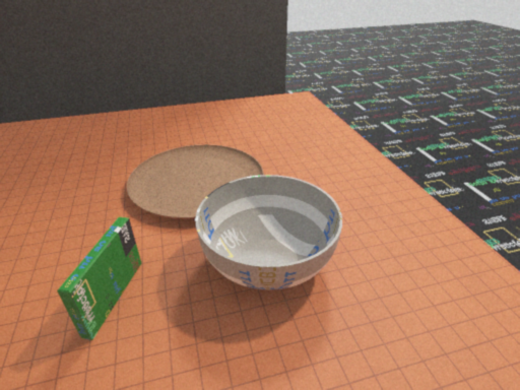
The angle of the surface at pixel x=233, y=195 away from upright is 8 degrees.
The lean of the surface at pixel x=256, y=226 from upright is 52 degrees.
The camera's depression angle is 35 degrees.
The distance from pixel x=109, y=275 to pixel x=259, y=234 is 0.12m.
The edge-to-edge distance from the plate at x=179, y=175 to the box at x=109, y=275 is 0.05m.
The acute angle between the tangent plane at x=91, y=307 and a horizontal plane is 90 degrees.
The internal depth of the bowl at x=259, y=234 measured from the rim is 0.05m.
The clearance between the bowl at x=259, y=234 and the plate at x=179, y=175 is 0.02m.
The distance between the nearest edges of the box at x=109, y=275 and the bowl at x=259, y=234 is 0.05m.
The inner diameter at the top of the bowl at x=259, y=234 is 0.10m.
